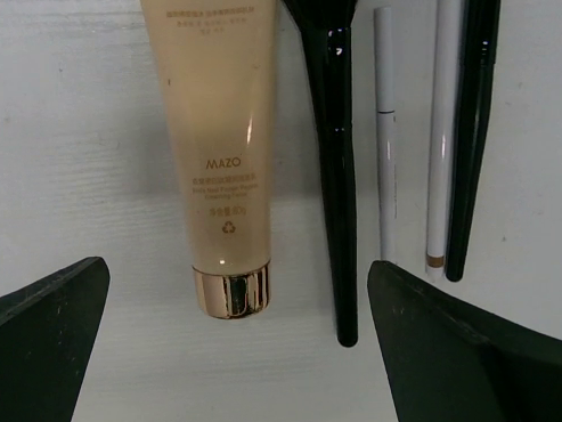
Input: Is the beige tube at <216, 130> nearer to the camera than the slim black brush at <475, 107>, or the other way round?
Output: the beige tube
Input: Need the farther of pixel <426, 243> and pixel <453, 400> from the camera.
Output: pixel <426, 243>
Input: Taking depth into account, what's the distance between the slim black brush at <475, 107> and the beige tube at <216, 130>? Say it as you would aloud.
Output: eleven centimetres
